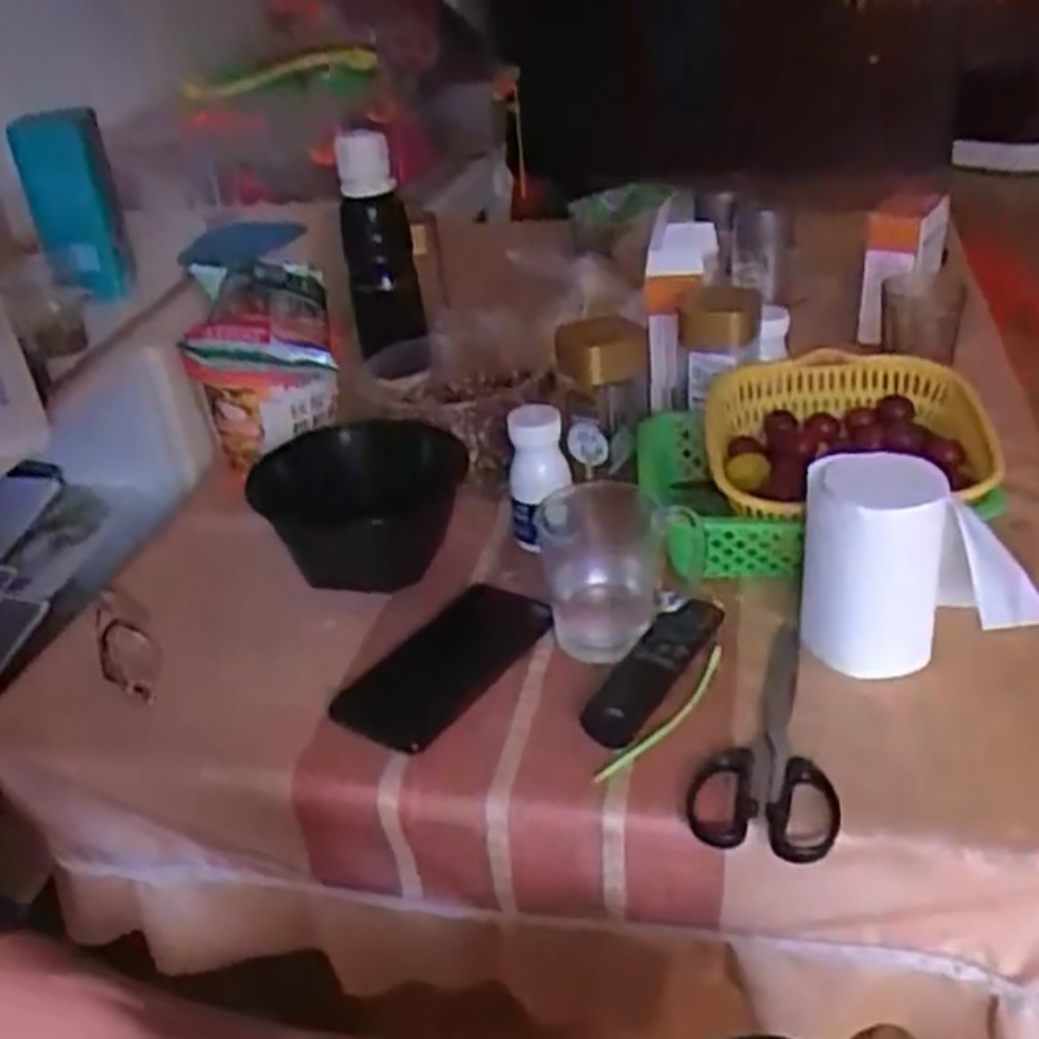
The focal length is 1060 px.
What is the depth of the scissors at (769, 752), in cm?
64.1
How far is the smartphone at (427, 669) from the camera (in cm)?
71.9
